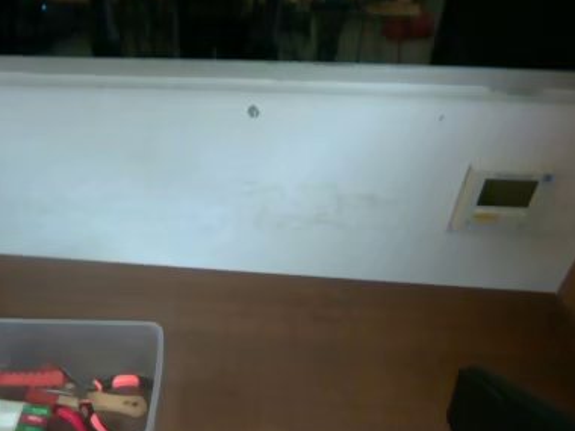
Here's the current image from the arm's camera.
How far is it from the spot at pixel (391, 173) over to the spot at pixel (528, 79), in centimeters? ~22.7 cm.
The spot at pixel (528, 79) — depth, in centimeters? ~75.2 cm.
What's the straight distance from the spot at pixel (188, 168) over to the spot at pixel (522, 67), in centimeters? ~52.0 cm.
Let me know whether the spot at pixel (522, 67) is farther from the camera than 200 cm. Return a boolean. False
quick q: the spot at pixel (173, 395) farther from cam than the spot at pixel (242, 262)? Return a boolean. False
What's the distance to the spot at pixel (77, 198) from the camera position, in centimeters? ~83.3 cm.
